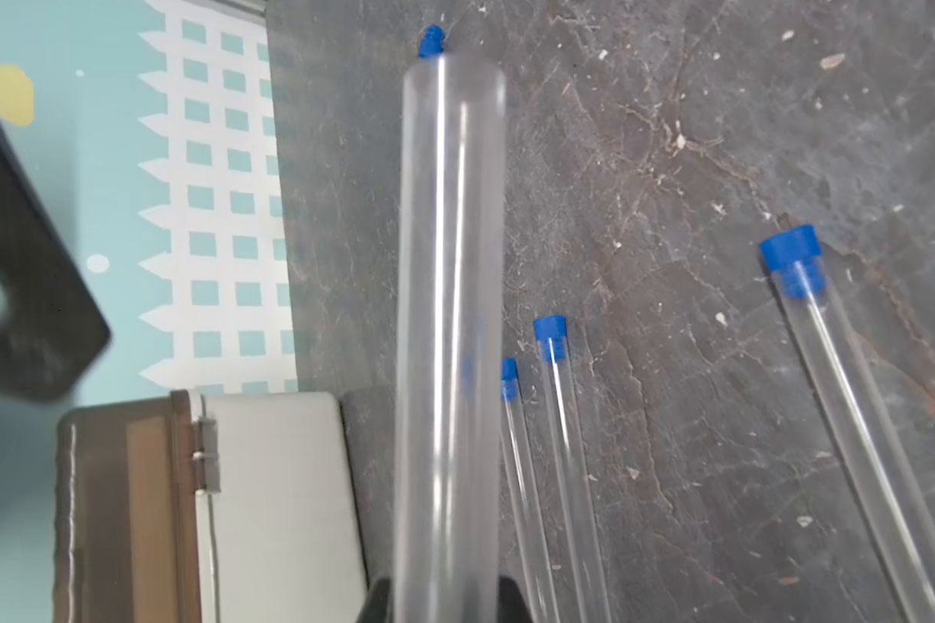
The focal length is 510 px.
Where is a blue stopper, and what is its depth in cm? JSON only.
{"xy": [792, 250], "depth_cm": 17.0}
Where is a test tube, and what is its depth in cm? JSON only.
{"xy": [549, 326], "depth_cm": 26.0}
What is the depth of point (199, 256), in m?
0.63
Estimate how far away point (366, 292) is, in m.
0.45
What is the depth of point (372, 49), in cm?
44.9
